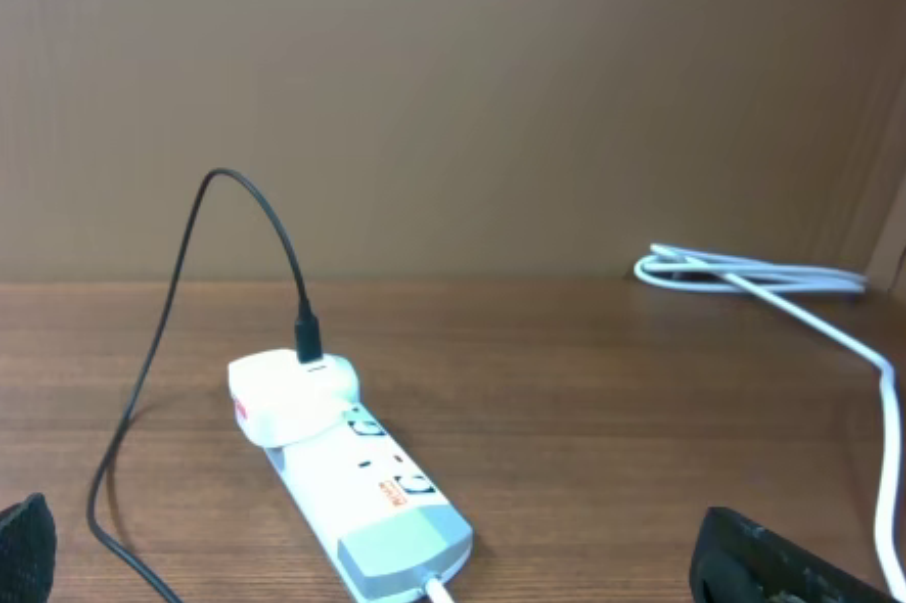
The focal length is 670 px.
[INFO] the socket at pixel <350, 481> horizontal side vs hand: left
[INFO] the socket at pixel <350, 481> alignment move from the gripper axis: left by 1 cm, down by 16 cm
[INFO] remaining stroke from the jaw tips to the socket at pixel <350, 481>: 20 cm
